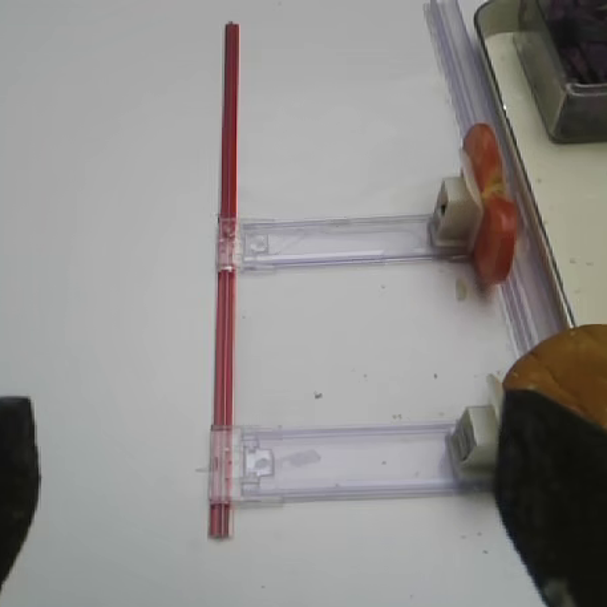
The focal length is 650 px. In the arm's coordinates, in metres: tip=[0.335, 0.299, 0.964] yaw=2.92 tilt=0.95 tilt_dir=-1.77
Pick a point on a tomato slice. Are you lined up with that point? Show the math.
Tomato slice: pixel (493, 253)
Where the gripper would land if lowered straight down: (277, 601)
Gap right in the picture ~ 0.118 m
Gap up in the picture ~ 0.158 m
Picture right, in the arm's axes = (cos(yaw), sin(yaw)) = (cos(2.92), sin(2.92)) = (-0.976, 0.220)
Picture up, in the arm's axes = (-sin(yaw), cos(yaw)) = (-0.220, -0.976)
Move = gap right * picture right + gap up * picture up = 0.118 * (-0.976, 0.220) + 0.158 * (-0.220, -0.976) = (-0.150, -0.128) m
Goal = tip + move = (0.335, 0.299) + (-0.150, -0.128) = (0.185, 0.171) m
Distance to move = sqrt((-0.150)**2 + (-0.128)**2) = 0.197 m
Lined up (within 0.02 m)? 0.197 >= 0.02, so no
